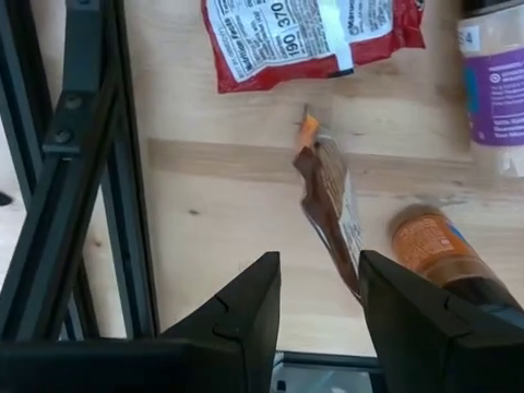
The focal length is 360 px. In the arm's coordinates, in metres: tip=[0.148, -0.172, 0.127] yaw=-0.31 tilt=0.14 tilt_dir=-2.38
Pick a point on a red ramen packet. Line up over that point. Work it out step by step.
Red ramen packet: pixel (308, 39)
Spot straight below the gripper: (316, 214)
Error right in the image ~ -0.006 m
Error up in the image ~ 0.058 m
Image right, in the arm's axes = (cos(yaw), sin(yaw)) = (cos(-0.31), sin(-0.31)) = (0.952, -0.305)
Image up, in the arm's axes = (-sin(yaw), cos(yaw)) = (0.305, 0.952)
Move = error right * image right + error up * image up = -0.006 * (0.952, -0.305) + 0.058 * (0.305, 0.952) = (0.012, 0.057) m
Goal = tip + move = (0.148, -0.172) + (0.012, 0.057) = (0.160, -0.115) m
Length of the move = sqrt(0.012**2 + 0.057**2) = 0.058 m
Lined up before moving (within 0.02 m)? 0.058 >= 0.02, so no
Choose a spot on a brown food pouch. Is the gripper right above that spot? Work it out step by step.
Brown food pouch: pixel (328, 207)
Spot straight below the gripper: (316, 214)
Error right in the image ~ 0.004 m
Error up in the image ~ 0.002 m
Image right, in the arm's axes = (cos(yaw), sin(yaw)) = (cos(-0.31), sin(-0.31)) = (0.952, -0.305)
Image up, in the arm's axes = (-sin(yaw), cos(yaw)) = (0.305, 0.952)
Move = error right * image right + error up * image up = 0.004 * (0.952, -0.305) + 0.002 * (0.305, 0.952) = (0.004, 0.001) m
Goal = tip + move = (0.148, -0.172) + (0.004, 0.001) = (0.152, -0.171) m
Length of the move = sqrt(0.004**2 + 0.001**2) = 0.004 m
Lined up (within 0.02 m)? 0.004 < 0.02, so yes
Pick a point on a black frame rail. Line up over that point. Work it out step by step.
Black frame rail: pixel (96, 164)
Spot straight below the gripper: (316, 214)
Error right in the image ~ -0.118 m
Error up in the image ~ -0.002 m
Image right, in the arm's axes = (cos(yaw), sin(yaw)) = (cos(-0.31), sin(-0.31)) = (0.952, -0.305)
Image up, in the arm's axes = (-sin(yaw), cos(yaw)) = (0.305, 0.952)
Move = error right * image right + error up * image up = -0.118 * (0.952, -0.305) + (-0.002) * (0.305, 0.952) = (-0.113, 0.034) m
Goal = tip + move = (0.148, -0.172) + (-0.113, 0.034) = (0.035, -0.138) m
Length of the move = sqrt((-0.113)**2 + 0.034**2) = 0.118 m
Lined up before moving (within 0.02 m)? 0.118 >= 0.02, so no
